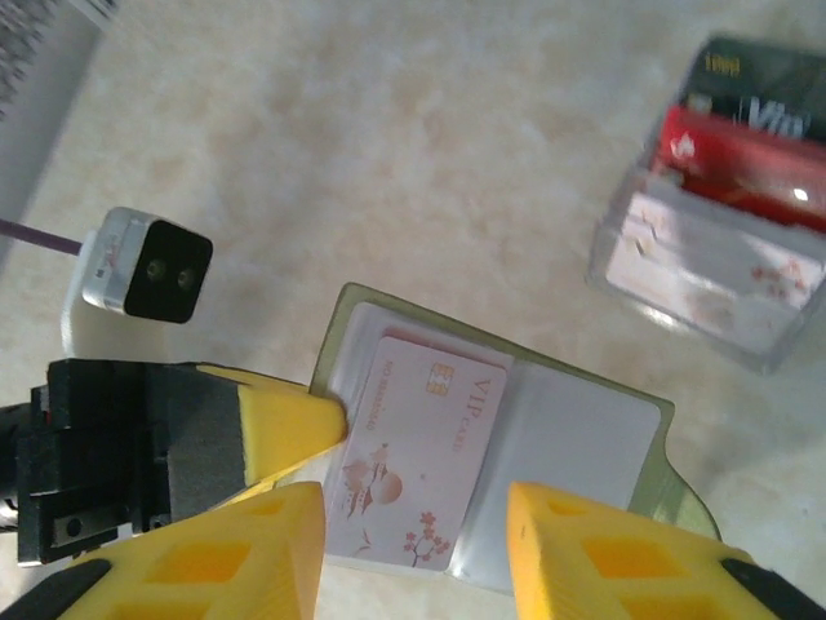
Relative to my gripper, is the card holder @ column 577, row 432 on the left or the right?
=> right
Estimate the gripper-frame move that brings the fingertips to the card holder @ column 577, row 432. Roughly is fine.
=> 63 millimeters to the right, then 52 millimeters down, then 86 millimeters forward
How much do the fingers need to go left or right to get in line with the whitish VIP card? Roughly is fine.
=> 2 millimeters to the right
